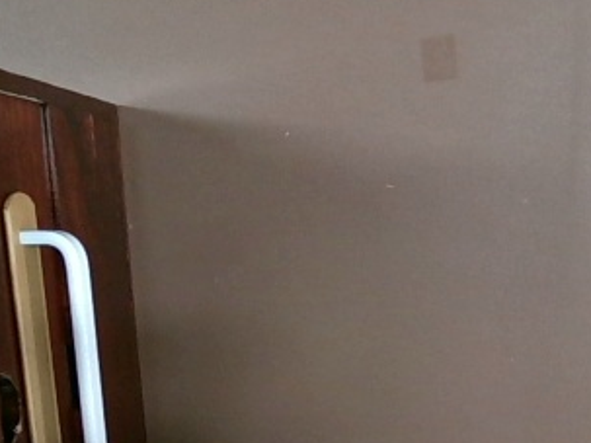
the spot at pixel [551, 404] depth value ... 21 in.
viewer distance to the spot at pixel [478, 383] ... 21 in.
depth reading for the spot at pixel [295, 420] ... 22 in.
depth excess of the spot at pixel [236, 402] over the spot at pixel [63, 289] ... 5 in.
camera-to-spot at pixel [217, 428] distance ... 22 in.
viewer distance to the spot at pixel [338, 157] ... 22 in.
the spot at pixel [236, 402]–the spot at pixel [338, 157] distance ... 8 in.
the spot at pixel [478, 383] to the spot at pixel [217, 428] dist ... 8 in.
